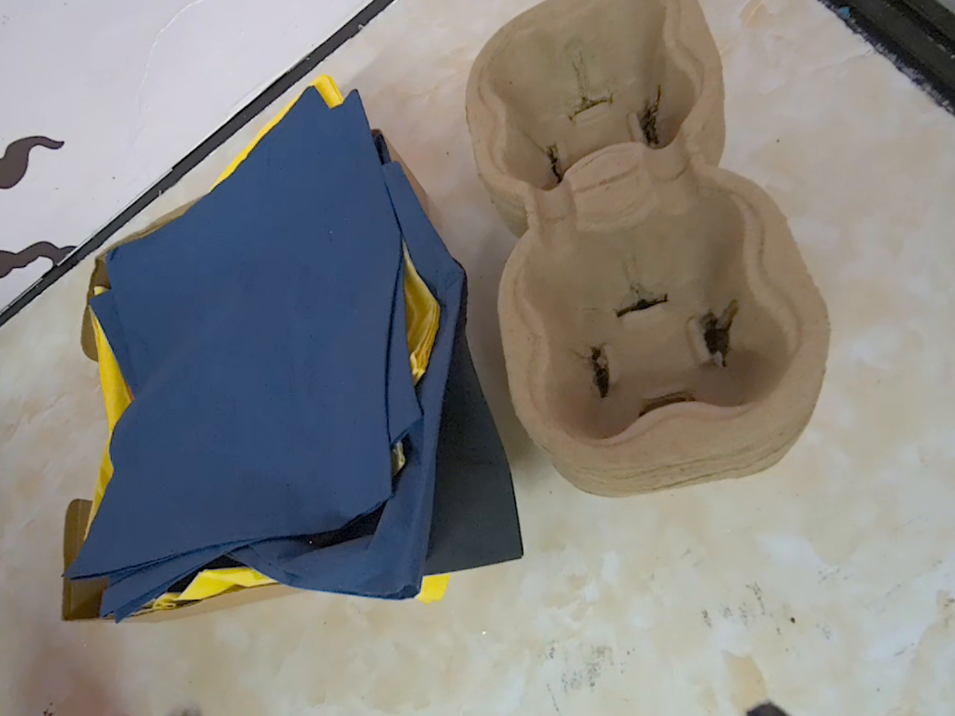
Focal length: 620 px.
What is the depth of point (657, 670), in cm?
26.2
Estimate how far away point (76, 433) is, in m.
0.434
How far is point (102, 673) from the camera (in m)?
0.367
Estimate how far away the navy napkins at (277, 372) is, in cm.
30.6
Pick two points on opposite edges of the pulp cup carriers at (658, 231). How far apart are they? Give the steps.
Real size ≈ 10.1 cm
Opposite edges: (498, 298), (762, 188)
Size in the image = √((762 − 498)² + (298 − 188)²) = 286 px
